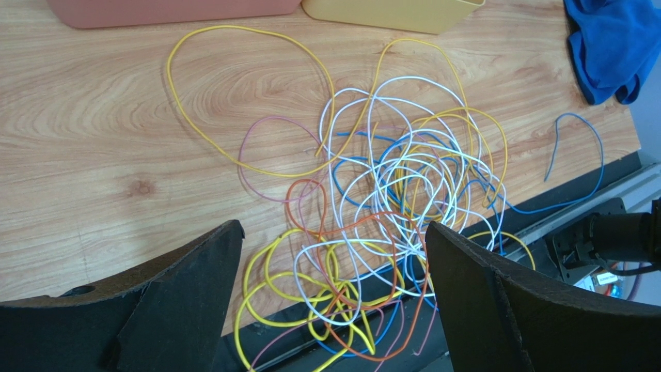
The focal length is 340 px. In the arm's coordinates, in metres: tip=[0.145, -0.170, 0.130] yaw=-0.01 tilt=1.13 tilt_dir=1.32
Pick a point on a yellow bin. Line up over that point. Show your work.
Yellow bin: at (425, 16)
Where the gripper would land: (261, 241)
Gap right in the image ≈ 0.146 m
Gap up in the image ≈ 0.226 m
Image right, in the arm's axes = (cos(yaw), sin(yaw)) = (cos(-0.01), sin(-0.01)) = (1.000, -0.010)
Image up, in the arm's axes = (-sin(yaw), cos(yaw)) = (0.010, 1.000)
Move = gap right × image right + gap up × image up = 0.146 × (1.000, -0.010) + 0.226 × (0.010, 1.000) = (0.148, 0.225) m
Target = tip + move = (0.145, -0.170) + (0.148, 0.225) = (0.293, 0.055) m
Distance to move = √(0.148² + 0.225²) = 0.269 m
Lined up already (within 0.02 m)? 0.269 ≥ 0.02, so no
